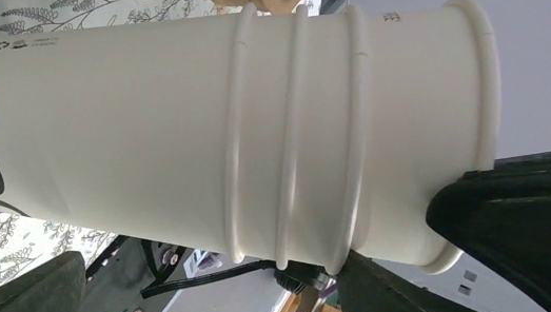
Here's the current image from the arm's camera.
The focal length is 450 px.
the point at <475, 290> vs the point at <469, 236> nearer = The point at <469, 236>
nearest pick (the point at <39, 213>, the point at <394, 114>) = The point at <394, 114>
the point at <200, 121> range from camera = 12.0 centimetres
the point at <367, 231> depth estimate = 12.7 centimetres
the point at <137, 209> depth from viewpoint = 13.1 centimetres
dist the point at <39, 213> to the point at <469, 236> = 13.2 centimetres
